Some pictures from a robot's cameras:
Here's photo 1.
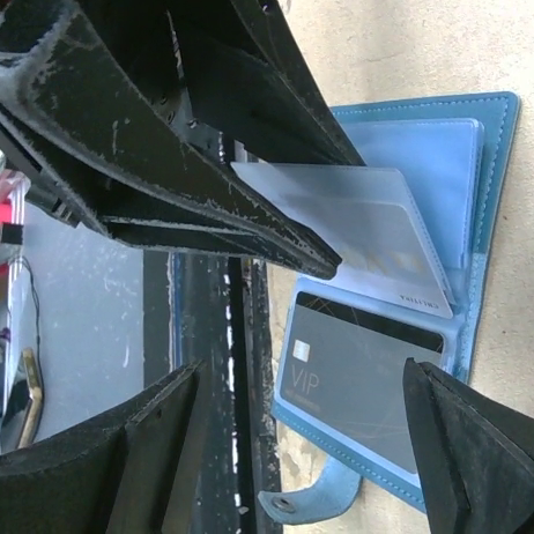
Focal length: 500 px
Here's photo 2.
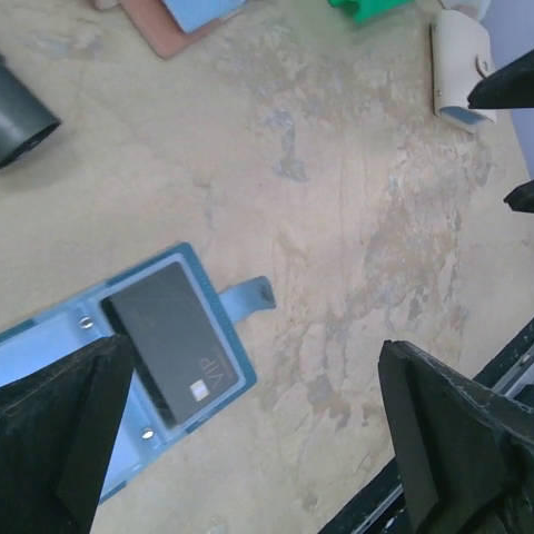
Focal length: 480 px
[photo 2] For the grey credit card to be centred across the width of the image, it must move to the right.
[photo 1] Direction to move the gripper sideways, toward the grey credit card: right.
